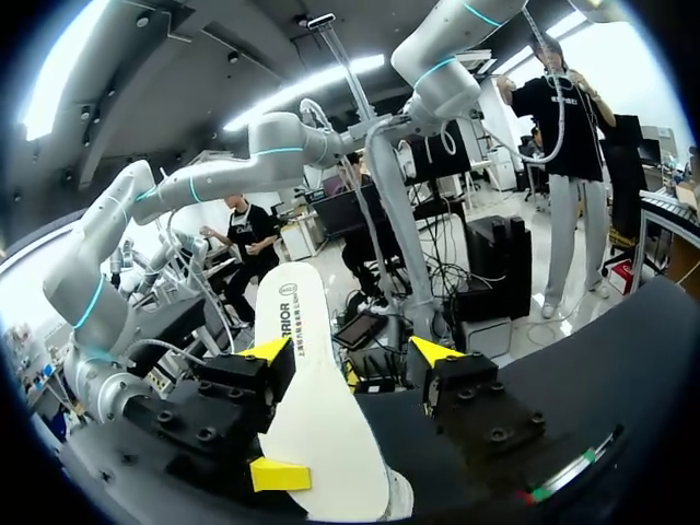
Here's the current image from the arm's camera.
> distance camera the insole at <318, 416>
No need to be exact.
13 centimetres
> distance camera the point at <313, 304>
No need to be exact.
19 centimetres
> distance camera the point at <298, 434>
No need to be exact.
12 centimetres
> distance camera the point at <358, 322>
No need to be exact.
117 centimetres
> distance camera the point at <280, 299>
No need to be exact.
20 centimetres
